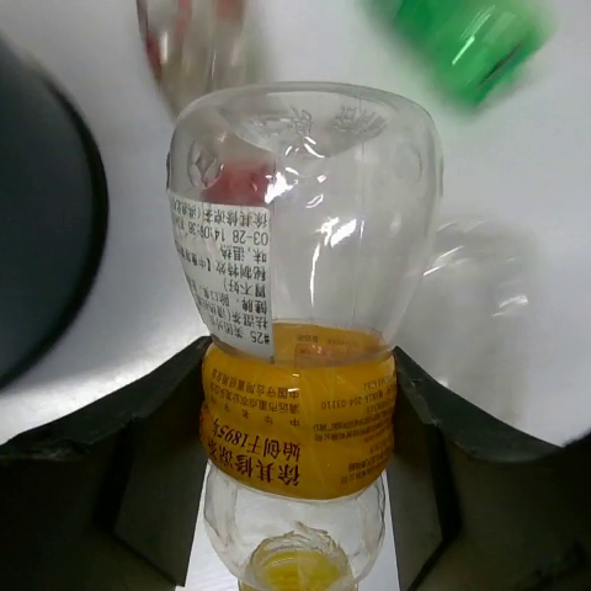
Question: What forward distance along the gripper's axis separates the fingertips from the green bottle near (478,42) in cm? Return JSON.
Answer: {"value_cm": 18.3}

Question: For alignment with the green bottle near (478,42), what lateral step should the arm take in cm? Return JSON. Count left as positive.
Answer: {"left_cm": -8.9}

